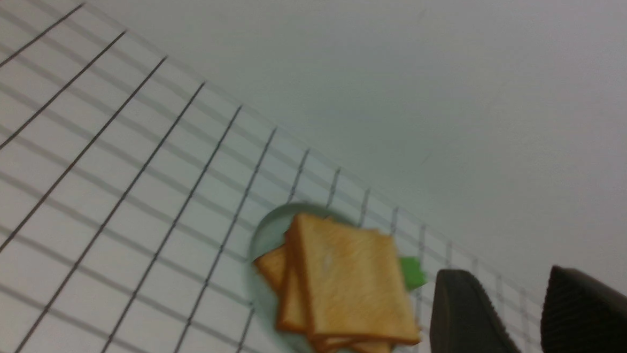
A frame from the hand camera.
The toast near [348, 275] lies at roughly 18.6 in from the camera.
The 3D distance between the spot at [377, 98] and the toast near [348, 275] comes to 8.1 in.
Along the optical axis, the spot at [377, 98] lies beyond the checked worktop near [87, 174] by 4.6 in.
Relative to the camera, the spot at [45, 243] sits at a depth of 14.9 in.
